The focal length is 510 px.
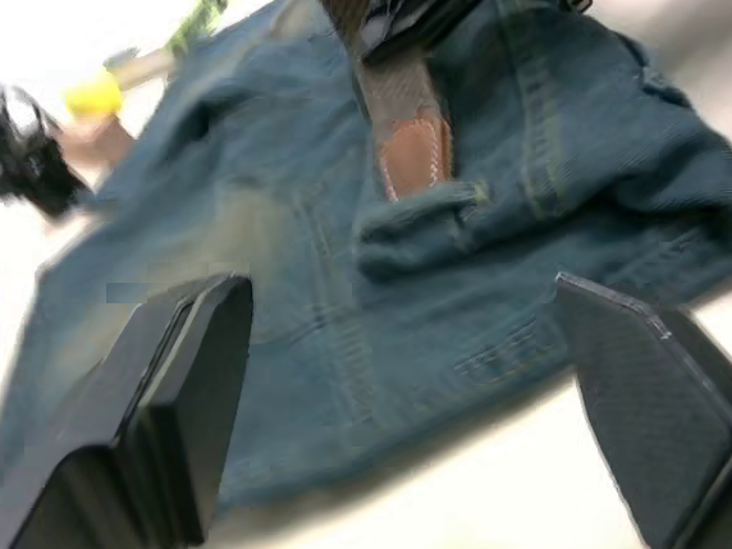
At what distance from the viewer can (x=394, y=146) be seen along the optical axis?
0.217m

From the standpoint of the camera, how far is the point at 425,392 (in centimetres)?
15.4

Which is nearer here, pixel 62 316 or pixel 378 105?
pixel 378 105

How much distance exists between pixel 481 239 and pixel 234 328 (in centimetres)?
11.0

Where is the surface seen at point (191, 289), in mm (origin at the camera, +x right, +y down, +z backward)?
(-28, 3, -81)

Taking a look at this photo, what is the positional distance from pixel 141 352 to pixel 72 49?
74.8 cm

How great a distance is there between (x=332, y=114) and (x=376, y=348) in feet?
0.567

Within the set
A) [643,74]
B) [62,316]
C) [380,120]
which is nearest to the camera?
[643,74]

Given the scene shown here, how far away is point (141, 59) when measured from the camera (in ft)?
1.995

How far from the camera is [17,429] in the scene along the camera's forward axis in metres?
0.263

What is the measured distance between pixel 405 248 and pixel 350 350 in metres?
0.041

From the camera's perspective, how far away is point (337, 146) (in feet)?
0.880

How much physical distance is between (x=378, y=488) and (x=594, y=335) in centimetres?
8.6

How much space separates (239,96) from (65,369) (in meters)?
0.216

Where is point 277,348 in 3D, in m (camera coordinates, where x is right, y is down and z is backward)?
(-0.033, 0.028, -0.189)

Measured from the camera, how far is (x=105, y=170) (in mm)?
494

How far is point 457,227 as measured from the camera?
17.6 centimetres

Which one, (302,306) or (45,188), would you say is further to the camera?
(45,188)

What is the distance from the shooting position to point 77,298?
0.325 metres

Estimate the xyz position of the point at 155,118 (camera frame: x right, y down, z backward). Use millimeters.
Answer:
(-196, -145, -471)

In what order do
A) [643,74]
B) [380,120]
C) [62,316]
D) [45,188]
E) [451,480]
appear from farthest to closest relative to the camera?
[45,188] > [62,316] > [380,120] > [643,74] > [451,480]

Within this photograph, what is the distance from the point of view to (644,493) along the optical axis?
7.2cm

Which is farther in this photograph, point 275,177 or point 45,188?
point 45,188
